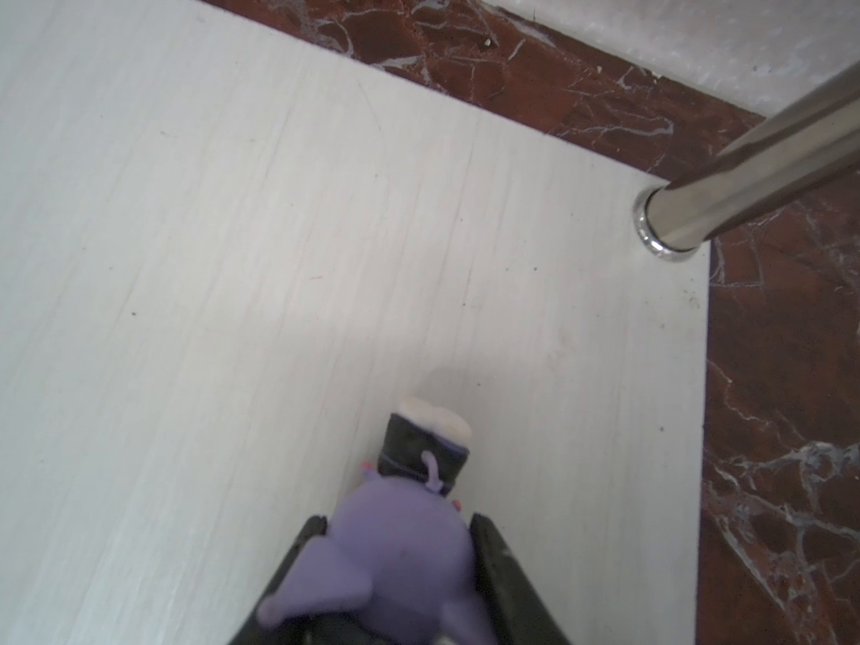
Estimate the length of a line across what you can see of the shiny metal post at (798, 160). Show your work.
True size ≈ 2.3 cm
Endpoints: (772, 116), (815, 187)
Size in pixels = √((815 − 772)² + (187 − 116)²) = 83 px
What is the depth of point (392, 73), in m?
0.221
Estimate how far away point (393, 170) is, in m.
0.133
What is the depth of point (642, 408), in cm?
12.9
